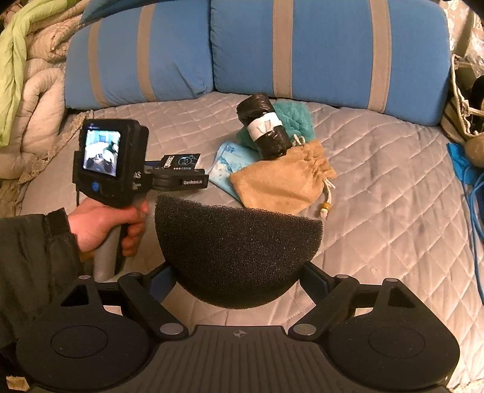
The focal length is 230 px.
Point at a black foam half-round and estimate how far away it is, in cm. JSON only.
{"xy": [232, 257], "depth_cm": 12.4}
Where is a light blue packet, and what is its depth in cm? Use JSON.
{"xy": [232, 157], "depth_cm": 32.8}
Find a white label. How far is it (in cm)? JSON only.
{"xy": [264, 125], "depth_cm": 26.3}
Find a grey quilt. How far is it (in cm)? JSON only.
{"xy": [397, 220], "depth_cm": 24.6}
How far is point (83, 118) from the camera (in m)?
0.593
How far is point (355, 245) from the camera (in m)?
0.236
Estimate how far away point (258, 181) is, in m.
0.283
